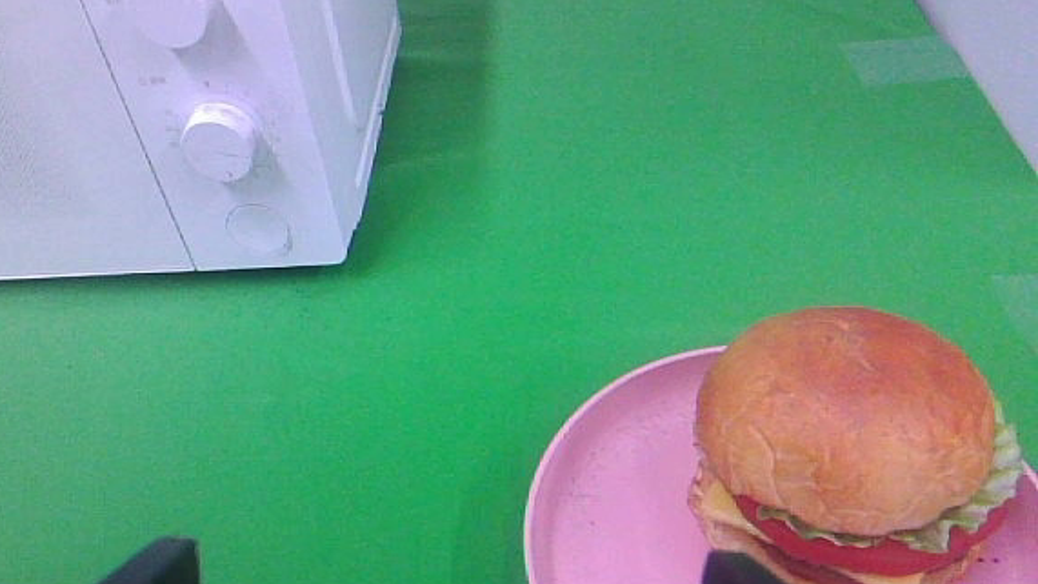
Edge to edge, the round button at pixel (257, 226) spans 1.5 in.
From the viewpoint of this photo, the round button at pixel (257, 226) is 20.0 in away.
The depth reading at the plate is 15.4 in.
